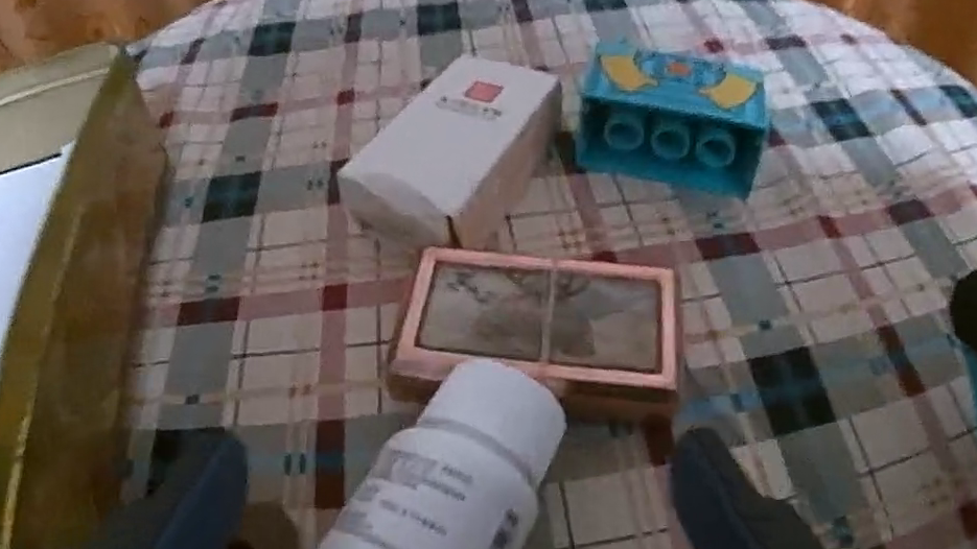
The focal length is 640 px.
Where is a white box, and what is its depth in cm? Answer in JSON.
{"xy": [443, 173], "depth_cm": 18.6}
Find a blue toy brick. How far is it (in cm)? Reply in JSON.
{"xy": [658, 117], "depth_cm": 20.2}
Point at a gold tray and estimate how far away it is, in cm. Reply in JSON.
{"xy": [48, 456], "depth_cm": 11.5}
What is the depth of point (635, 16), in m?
0.28
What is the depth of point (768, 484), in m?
0.14
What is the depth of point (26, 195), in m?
0.22
